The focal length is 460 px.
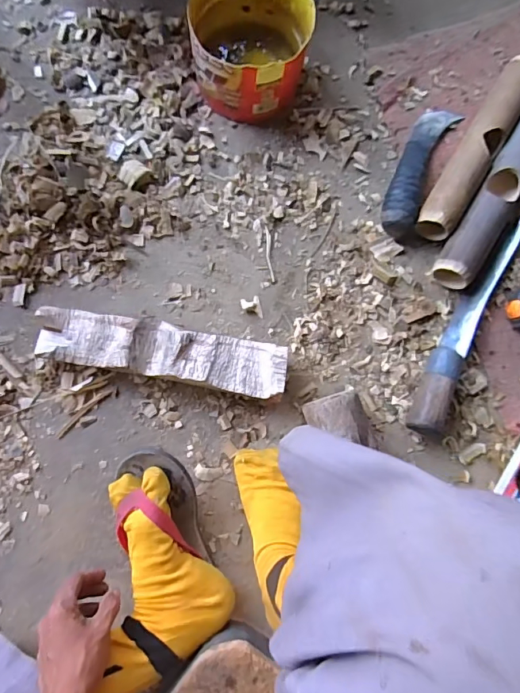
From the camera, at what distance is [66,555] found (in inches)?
21.12

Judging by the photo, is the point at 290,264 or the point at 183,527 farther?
the point at 290,264

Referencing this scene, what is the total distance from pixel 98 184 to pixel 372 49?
0.438m

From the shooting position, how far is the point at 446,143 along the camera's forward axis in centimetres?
67.5

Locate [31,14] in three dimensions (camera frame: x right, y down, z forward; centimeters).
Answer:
(-31.8, -45.8, 64.8)

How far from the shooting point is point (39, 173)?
1.967ft

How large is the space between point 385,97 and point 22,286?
1.850 feet

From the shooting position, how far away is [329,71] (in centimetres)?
68.5

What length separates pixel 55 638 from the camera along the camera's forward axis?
0.406 m

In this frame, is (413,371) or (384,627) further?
(413,371)

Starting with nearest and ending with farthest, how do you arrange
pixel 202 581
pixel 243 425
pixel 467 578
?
pixel 467 578 → pixel 202 581 → pixel 243 425

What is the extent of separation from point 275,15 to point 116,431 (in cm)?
58.6

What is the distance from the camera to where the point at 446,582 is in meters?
0.130

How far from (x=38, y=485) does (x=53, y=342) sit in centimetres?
18.1

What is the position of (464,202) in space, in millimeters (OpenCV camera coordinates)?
(258, -181, 612)

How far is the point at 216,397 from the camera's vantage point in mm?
590

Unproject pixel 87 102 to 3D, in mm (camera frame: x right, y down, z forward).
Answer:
(-238, -332, 635)

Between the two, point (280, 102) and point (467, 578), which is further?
point (280, 102)

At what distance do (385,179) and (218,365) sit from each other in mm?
354

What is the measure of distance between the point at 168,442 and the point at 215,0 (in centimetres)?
56.9

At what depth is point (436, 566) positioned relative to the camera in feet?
0.445

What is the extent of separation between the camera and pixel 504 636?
0.115 m

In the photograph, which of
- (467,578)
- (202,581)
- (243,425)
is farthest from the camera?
(243,425)
